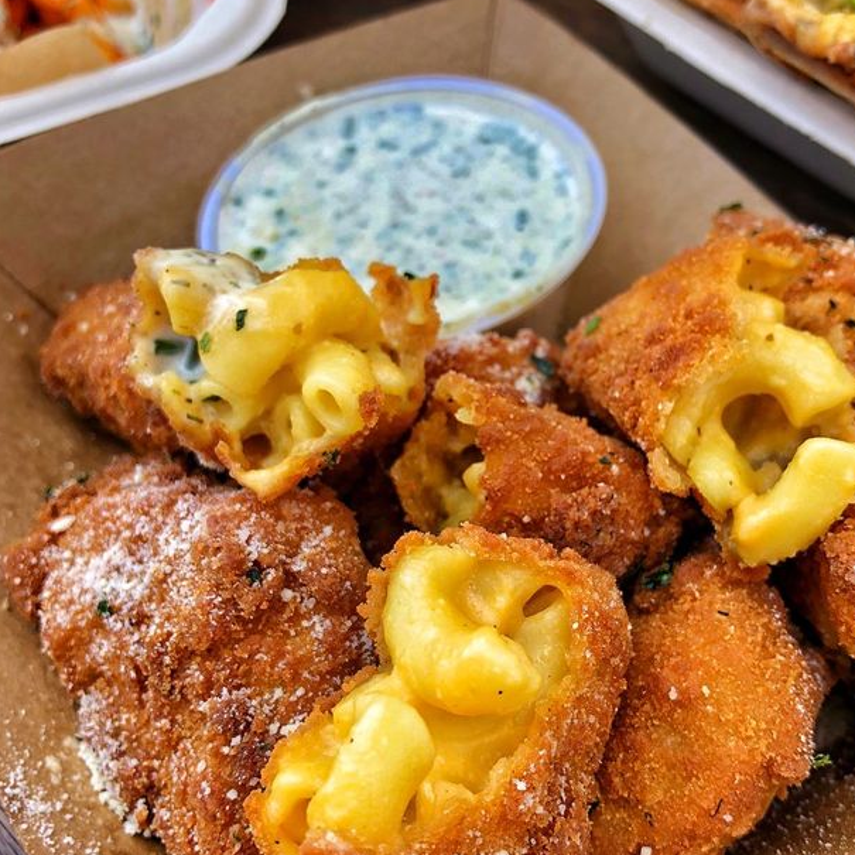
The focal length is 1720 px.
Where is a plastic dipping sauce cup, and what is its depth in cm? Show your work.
Position in the image: (419, 192)
Edges: (215, 181), (605, 204)
Apparent size = √((605 - 215)² + (204 - 181)²) = 391 px
Actual size ≈ 7.2 cm
Depth = focal length · actual size / apparent size = 1720 · 7.2 / 391 = 31.7 cm
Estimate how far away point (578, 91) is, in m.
0.342
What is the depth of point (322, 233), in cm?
31.0
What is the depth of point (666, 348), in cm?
25.4
